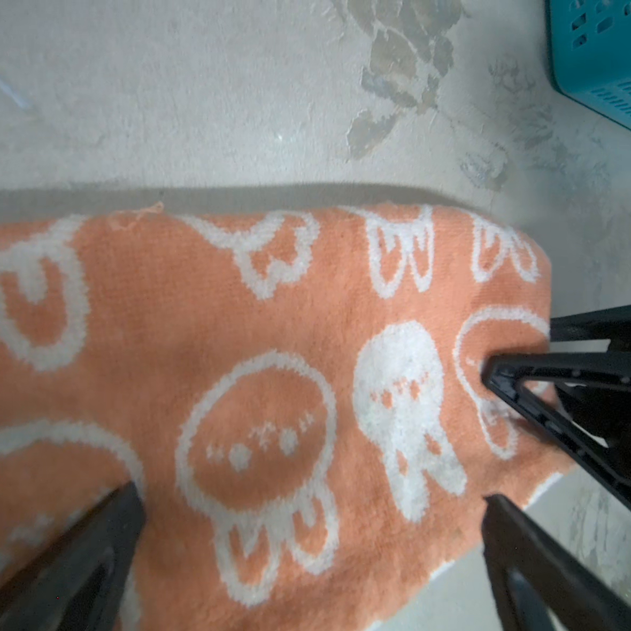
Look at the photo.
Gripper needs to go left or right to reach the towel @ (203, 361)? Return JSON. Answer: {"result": "left"}
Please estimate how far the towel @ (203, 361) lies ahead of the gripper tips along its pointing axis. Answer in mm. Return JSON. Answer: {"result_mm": 20}
